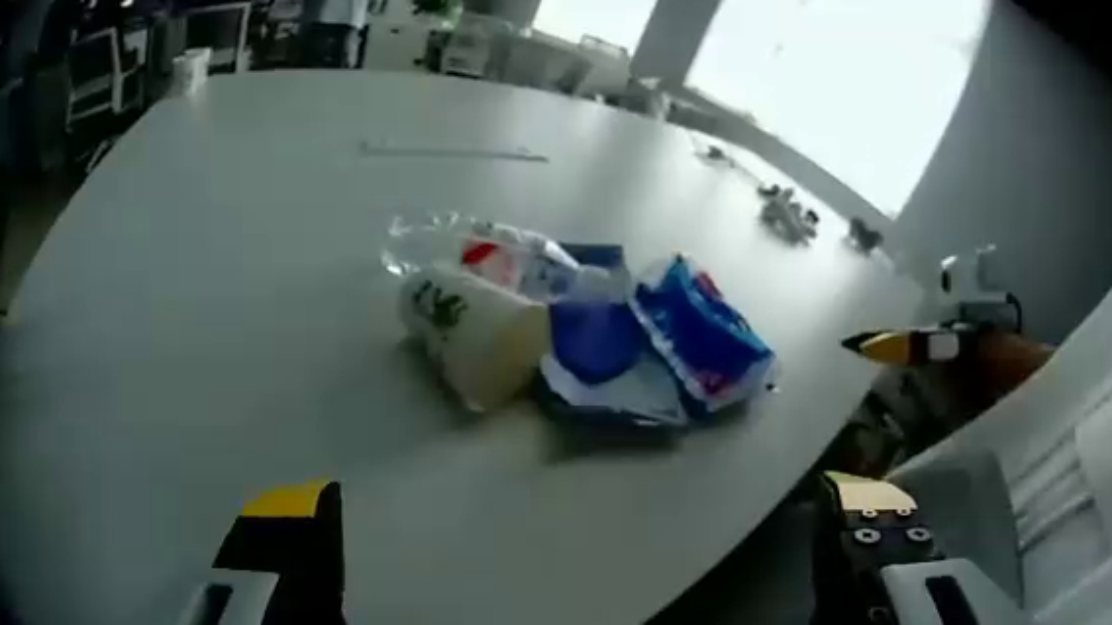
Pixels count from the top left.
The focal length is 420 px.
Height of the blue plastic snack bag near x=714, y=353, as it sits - 0.055 m
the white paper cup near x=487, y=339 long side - 0.096 m
